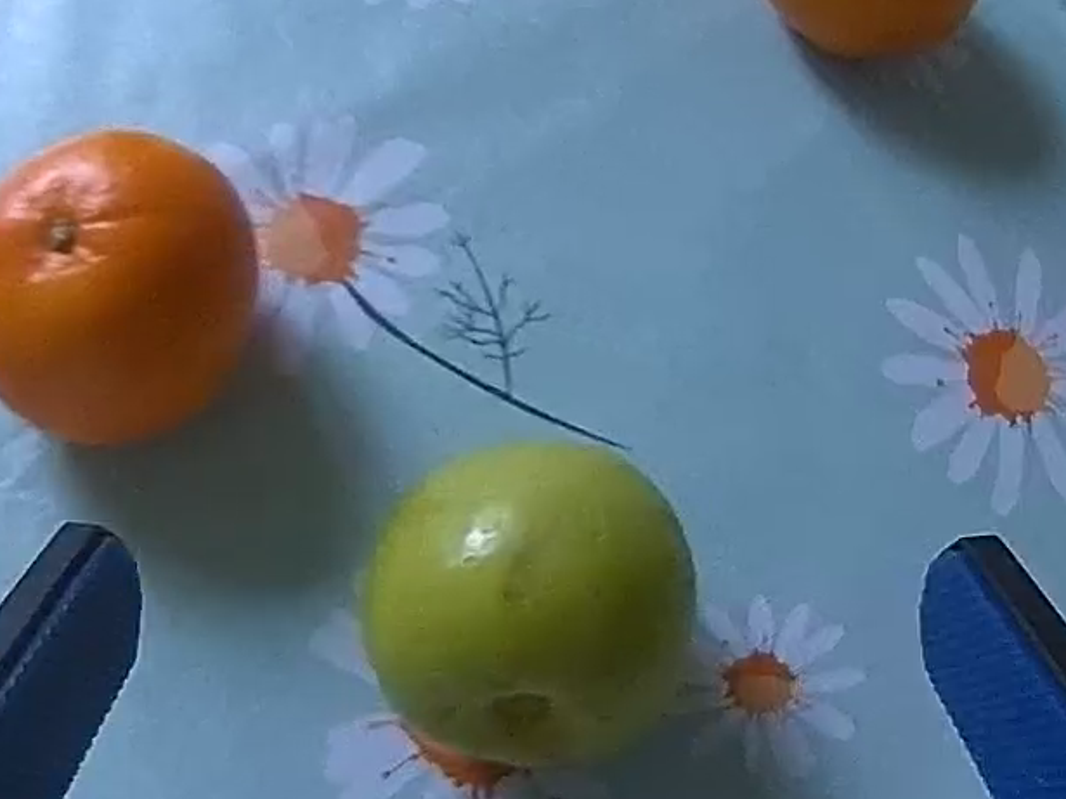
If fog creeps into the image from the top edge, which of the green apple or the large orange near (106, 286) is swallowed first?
The large orange
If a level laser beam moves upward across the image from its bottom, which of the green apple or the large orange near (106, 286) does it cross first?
The green apple
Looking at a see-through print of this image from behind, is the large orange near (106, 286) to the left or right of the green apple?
Right
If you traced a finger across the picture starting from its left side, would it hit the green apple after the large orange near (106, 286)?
Yes
